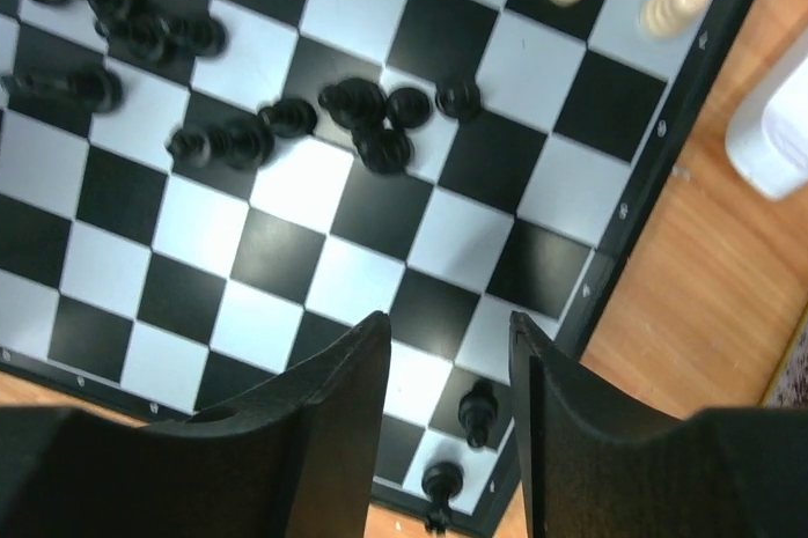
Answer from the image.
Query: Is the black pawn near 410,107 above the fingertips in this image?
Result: yes
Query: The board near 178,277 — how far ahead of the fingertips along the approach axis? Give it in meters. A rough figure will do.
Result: 0.04
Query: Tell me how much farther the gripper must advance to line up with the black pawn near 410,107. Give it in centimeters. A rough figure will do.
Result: 7
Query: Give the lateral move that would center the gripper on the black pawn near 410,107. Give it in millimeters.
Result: 14 left
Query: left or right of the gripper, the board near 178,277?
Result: left
